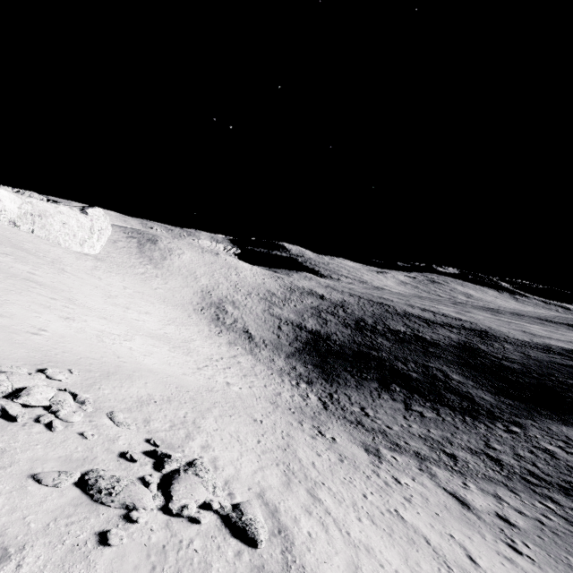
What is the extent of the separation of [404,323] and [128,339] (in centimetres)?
6524

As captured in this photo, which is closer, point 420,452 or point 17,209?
point 420,452

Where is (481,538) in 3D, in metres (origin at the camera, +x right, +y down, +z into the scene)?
(9.01, 11.66, 13.26)

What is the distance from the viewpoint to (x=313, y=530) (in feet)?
34.7

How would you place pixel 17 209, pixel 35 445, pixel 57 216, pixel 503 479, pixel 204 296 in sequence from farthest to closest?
1. pixel 204 296
2. pixel 57 216
3. pixel 17 209
4. pixel 503 479
5. pixel 35 445

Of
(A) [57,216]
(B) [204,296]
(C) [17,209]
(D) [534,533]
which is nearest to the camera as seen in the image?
(D) [534,533]

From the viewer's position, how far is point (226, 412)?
20.7 m

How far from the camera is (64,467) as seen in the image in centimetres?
880

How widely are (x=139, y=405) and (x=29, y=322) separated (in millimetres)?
8699

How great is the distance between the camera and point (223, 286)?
6838cm

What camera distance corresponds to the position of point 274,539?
30.5ft

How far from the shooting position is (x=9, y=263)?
2372 centimetres

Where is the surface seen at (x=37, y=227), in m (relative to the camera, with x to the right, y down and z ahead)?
(-34.51, -8.12, 39.66)

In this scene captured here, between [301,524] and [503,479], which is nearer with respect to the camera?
[301,524]

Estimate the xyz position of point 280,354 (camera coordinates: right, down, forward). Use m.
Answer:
(-0.98, 11.48, 48.00)

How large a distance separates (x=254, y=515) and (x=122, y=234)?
72.1 metres

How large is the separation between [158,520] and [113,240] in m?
64.3

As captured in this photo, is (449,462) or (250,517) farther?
(449,462)

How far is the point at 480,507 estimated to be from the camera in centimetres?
1620

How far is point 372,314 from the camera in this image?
3061 inches

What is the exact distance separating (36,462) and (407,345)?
58389mm

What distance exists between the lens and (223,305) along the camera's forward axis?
2323 inches

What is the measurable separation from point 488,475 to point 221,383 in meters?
22.2
